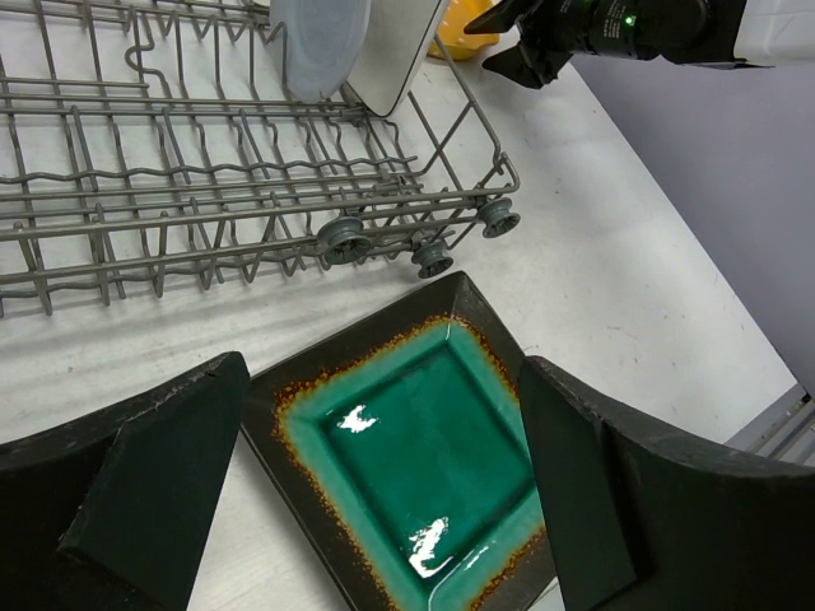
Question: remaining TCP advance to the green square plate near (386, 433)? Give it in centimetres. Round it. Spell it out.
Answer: Six centimetres

